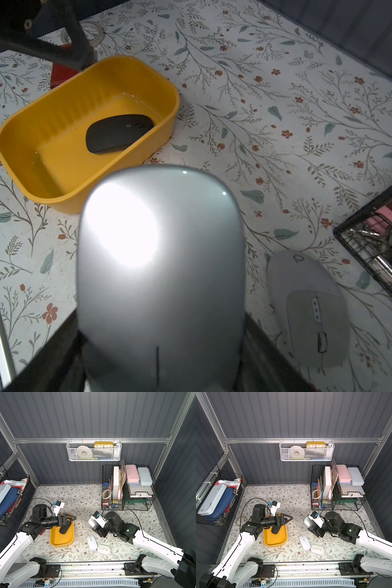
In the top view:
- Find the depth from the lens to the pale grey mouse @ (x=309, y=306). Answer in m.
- 0.24 meters
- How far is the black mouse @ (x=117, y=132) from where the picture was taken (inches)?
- 12 inches
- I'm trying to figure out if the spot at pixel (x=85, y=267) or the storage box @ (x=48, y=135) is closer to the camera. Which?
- the spot at pixel (x=85, y=267)
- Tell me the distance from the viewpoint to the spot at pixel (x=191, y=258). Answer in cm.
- 7 centimeters
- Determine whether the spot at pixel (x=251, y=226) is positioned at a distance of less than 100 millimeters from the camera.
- no
